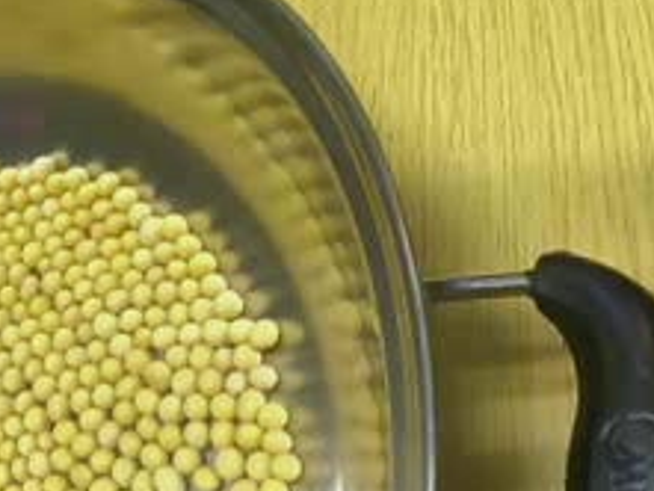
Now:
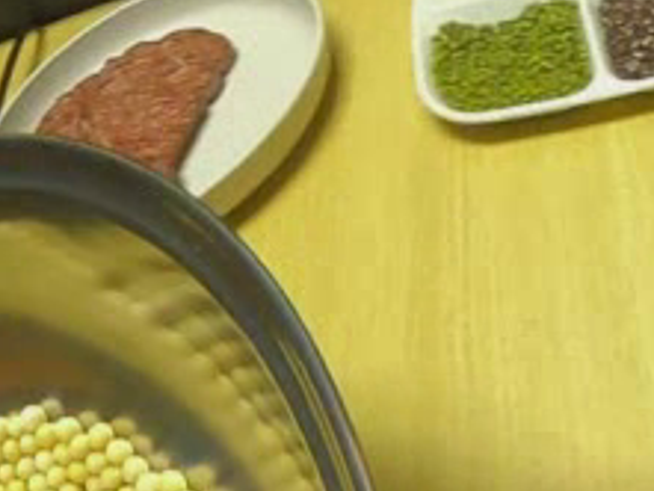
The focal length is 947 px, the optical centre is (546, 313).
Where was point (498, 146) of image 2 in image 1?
out of view
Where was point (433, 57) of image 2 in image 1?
out of view
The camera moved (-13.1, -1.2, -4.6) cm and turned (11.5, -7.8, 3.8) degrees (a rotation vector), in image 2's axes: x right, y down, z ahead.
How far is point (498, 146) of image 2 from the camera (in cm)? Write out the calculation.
In image 1: out of view, so can't triangulate
Estimated depth ≈ 38.8 cm
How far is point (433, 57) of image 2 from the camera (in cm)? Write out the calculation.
In image 1: out of view, so can't triangulate
Estimated depth ≈ 41.4 cm
